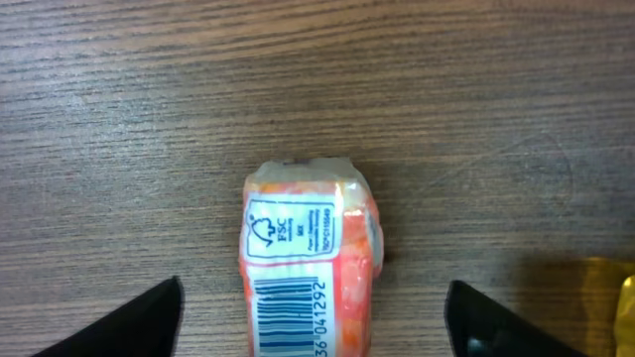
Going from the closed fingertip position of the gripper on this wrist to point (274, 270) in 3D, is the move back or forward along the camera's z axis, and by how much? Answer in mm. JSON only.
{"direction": "back", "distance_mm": 35}

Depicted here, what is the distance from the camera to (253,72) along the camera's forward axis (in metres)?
0.109

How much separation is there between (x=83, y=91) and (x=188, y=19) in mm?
45

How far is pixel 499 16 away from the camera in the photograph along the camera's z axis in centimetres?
10.4

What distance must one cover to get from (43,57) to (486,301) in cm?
15.8

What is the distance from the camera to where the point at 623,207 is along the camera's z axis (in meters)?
0.110

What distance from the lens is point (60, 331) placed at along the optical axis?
0.407 feet

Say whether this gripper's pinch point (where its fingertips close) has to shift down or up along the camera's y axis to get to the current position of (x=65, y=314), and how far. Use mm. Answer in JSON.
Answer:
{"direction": "down", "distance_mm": 18}

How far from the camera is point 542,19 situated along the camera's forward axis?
104mm

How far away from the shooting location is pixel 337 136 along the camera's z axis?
111 mm

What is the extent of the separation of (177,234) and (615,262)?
0.516ft

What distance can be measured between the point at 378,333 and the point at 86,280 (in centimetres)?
11.2

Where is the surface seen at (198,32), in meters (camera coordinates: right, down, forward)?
(-0.039, -0.049, 0.108)

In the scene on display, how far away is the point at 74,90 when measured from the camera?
11.2 cm

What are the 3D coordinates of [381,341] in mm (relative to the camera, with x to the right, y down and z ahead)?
(25, 61, 120)

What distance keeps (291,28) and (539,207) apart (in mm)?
106

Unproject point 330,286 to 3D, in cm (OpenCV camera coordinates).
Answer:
(0.3, 2.0, 6.1)

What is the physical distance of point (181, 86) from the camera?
111 millimetres

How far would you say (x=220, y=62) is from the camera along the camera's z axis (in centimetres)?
10.9

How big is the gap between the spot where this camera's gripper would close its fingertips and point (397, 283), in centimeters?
3.8

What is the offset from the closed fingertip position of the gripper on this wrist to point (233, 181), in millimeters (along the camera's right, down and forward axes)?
(-28, -33, 20)

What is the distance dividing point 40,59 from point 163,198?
64mm
